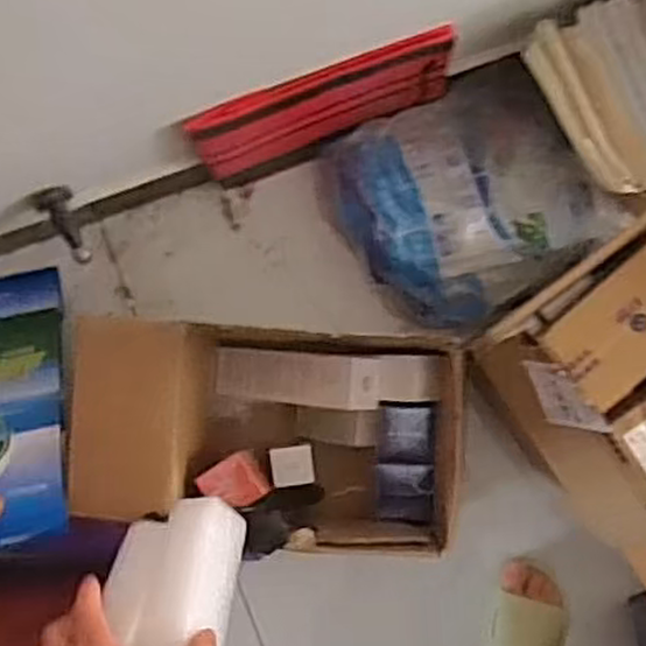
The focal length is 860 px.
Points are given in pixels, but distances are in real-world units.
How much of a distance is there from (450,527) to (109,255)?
517 mm

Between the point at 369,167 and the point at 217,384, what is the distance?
0.974 ft

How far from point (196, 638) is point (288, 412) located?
522mm

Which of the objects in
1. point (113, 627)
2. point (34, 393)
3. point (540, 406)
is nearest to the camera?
point (113, 627)

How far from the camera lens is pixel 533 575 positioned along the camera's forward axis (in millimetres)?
995

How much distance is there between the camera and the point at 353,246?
1058 millimetres

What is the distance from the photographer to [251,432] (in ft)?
3.431

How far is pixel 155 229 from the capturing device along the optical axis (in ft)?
3.508

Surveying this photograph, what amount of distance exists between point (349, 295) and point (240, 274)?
0.134m

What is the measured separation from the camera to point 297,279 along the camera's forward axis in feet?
3.515

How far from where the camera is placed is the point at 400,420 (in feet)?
3.205

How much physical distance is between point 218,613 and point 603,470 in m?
0.439

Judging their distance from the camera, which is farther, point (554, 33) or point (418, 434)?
point (418, 434)

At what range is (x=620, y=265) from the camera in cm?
81.1

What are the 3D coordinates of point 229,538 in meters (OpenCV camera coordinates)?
(-0.062, 0.143, 0.568)

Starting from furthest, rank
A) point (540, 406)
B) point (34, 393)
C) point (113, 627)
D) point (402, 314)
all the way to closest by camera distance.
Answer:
point (402, 314) → point (34, 393) → point (540, 406) → point (113, 627)

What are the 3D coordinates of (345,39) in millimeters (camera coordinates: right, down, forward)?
(33, -362, 1155)

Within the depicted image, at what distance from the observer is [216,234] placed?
1.069 meters

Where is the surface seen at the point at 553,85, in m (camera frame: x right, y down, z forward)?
(0.234, -0.238, 0.882)

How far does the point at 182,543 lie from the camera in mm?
552

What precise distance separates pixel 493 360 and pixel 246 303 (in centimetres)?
34.7

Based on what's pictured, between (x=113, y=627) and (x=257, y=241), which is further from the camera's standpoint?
(x=257, y=241)

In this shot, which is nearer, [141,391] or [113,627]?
[113,627]
